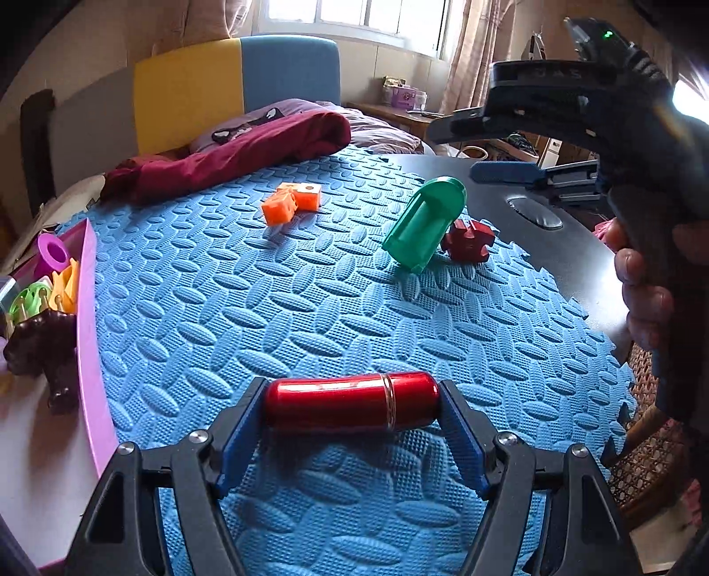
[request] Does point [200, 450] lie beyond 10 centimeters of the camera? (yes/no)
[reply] no
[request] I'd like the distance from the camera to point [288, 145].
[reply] The camera is 30.2 centimeters from point [288, 145].
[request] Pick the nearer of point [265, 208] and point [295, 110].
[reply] I'd say point [265, 208].
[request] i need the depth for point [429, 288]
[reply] 18.6 centimeters, roughly.
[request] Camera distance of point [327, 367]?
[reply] Depth: 13.7 centimeters.
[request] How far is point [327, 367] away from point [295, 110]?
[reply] It comes to 72.9 centimeters.
